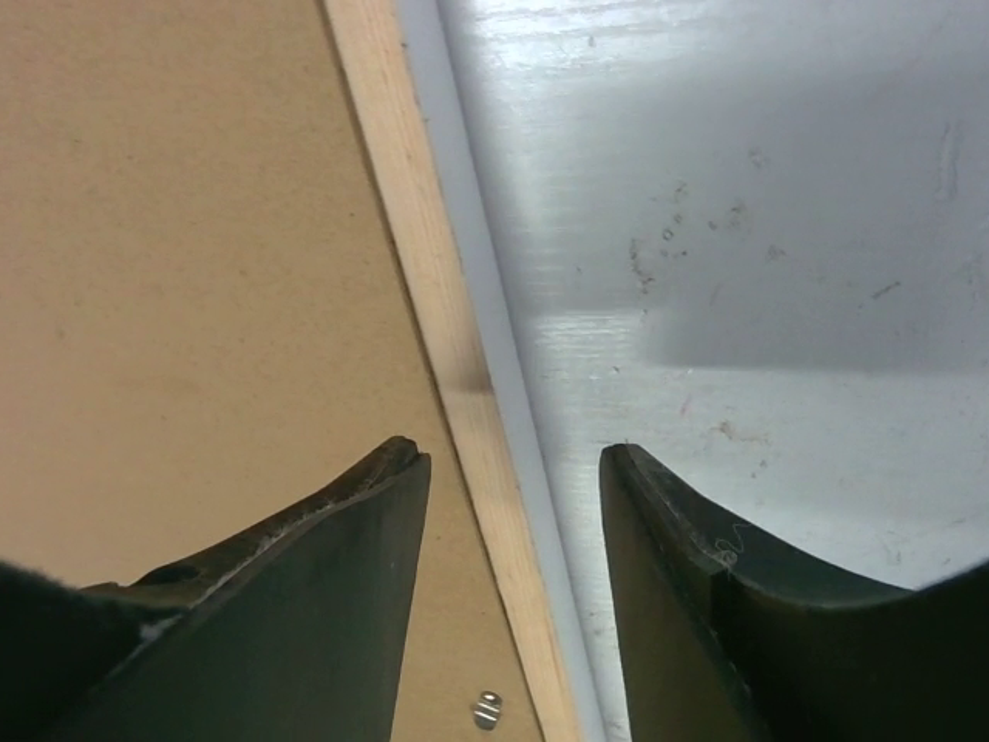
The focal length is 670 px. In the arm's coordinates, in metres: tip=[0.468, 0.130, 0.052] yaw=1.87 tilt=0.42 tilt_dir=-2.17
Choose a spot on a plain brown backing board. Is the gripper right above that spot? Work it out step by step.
Plain brown backing board: pixel (149, 354)
Going straight down, the gripper lands at: (546, 373)
Offset right in the picture: about -0.114 m
Offset up in the picture: about -0.004 m
Picture right, in the arm's axes = (cos(yaw), sin(yaw)) = (cos(1.87), sin(1.87)) = (-0.295, 0.956)
Picture up, in the arm's axes = (-sin(yaw), cos(yaw)) = (-0.956, -0.295)
Move = offset right * picture right + offset up * picture up = -0.114 * (-0.295, 0.956) + (-0.004) * (-0.956, -0.295) = (0.037, -0.108) m
Goal = tip + move = (0.468, 0.130) + (0.037, -0.108) = (0.505, 0.022) m
Distance to move = sqrt(0.037^2 + (-0.108)^2) = 0.114 m
Lined up (within 0.02 m)? 0.114 >= 0.02, so no
